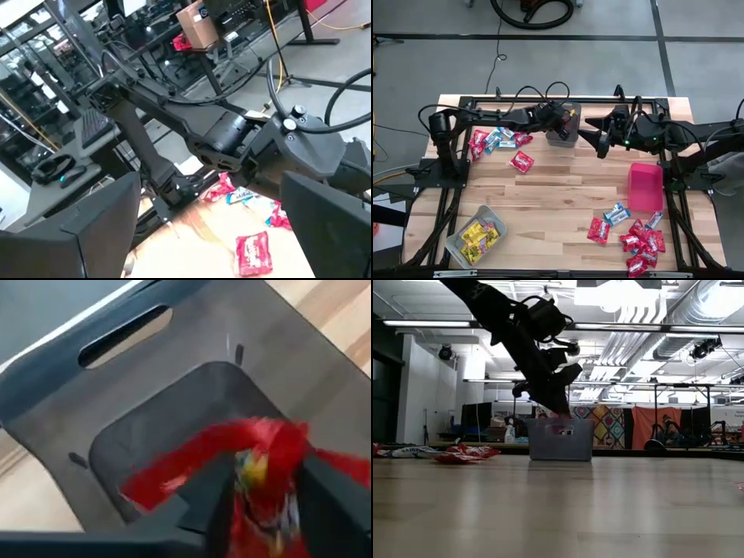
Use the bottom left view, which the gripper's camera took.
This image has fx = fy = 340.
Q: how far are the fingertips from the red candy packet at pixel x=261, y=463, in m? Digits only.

0.012

